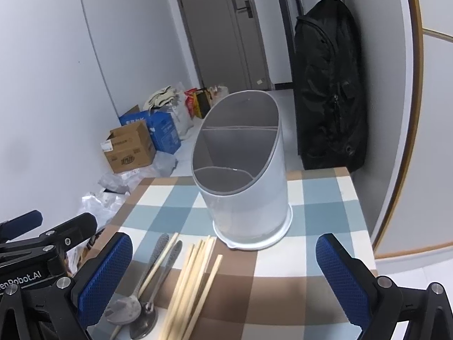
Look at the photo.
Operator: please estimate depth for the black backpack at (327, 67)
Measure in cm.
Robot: 35.9cm.
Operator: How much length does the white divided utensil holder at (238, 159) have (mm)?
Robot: 203mm.
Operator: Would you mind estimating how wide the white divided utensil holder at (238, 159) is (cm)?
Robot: 10.4cm.
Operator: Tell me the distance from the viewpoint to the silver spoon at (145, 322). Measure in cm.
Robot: 20.2cm.
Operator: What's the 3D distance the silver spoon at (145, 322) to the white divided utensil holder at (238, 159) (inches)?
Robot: 9.3in.
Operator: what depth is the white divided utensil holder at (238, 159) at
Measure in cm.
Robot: 27.5cm.
